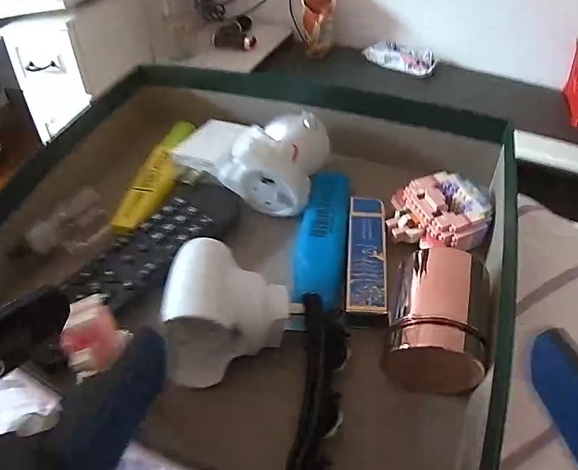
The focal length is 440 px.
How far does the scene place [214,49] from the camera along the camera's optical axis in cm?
108.3

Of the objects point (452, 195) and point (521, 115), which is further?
point (521, 115)

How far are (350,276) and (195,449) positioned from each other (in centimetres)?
11.2

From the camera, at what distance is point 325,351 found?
0.189 m

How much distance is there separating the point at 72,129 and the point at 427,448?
0.919 feet

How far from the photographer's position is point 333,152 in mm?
300

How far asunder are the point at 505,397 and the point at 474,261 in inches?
2.68

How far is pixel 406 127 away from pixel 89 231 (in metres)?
0.210

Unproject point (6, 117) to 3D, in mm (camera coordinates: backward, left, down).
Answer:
(-1844, 1475, -563)

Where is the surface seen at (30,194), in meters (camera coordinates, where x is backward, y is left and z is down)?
(-0.243, 0.165, -0.023)

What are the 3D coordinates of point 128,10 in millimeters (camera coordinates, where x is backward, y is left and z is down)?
(-924, 412, -538)

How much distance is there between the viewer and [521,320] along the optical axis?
0.662 ft

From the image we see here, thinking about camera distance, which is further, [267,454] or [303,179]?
[303,179]

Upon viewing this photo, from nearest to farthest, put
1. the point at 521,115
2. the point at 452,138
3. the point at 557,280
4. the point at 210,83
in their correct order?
1. the point at 557,280
2. the point at 452,138
3. the point at 210,83
4. the point at 521,115

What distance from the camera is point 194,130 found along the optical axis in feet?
1.017

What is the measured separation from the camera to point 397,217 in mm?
240

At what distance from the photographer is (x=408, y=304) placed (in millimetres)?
172

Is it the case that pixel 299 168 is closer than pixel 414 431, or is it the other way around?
pixel 414 431

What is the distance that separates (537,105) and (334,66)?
0.526m

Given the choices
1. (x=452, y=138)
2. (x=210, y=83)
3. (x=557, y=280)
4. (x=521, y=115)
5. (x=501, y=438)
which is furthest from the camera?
(x=521, y=115)

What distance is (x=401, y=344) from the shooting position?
162 mm

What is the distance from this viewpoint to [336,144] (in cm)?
29.6

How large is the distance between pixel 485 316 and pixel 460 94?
3.028 ft
